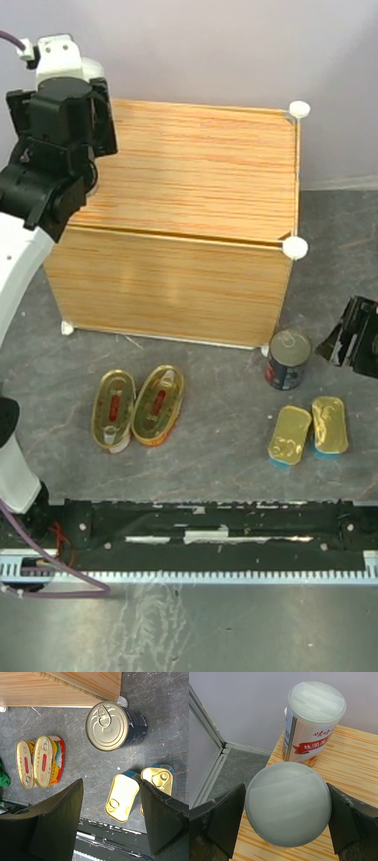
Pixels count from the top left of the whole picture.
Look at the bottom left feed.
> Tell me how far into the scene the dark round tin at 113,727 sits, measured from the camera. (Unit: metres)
0.227 metres
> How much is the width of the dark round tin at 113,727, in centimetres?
6.7 centimetres
